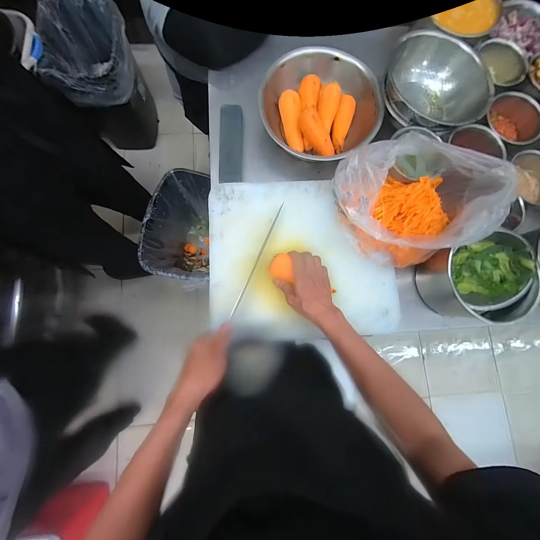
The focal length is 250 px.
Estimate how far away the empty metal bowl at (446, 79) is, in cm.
53.8
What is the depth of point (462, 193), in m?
0.40
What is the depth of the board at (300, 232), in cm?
53.2
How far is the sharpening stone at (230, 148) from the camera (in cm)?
57.8
